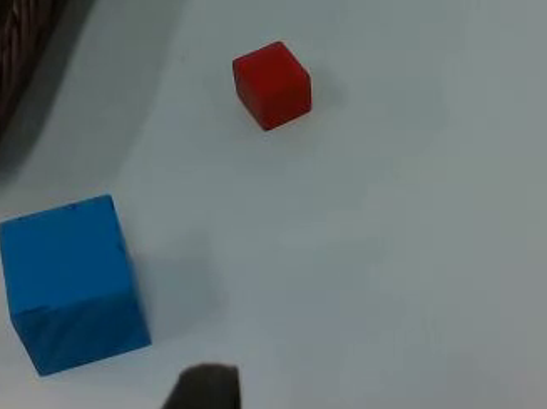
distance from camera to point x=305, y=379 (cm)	43.0
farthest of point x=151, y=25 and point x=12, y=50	point x=151, y=25
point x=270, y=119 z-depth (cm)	51.0
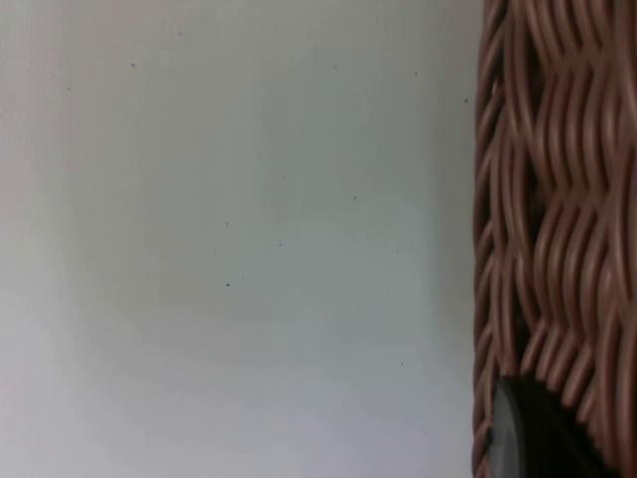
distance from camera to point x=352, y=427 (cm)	29.0
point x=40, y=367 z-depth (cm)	23.4
